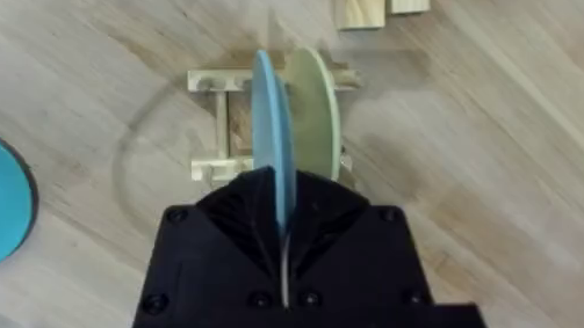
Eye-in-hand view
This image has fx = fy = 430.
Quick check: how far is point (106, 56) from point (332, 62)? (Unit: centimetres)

17.1

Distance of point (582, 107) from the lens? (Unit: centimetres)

38.2

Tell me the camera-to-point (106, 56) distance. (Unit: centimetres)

30.6

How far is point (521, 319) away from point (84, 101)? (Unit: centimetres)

43.8

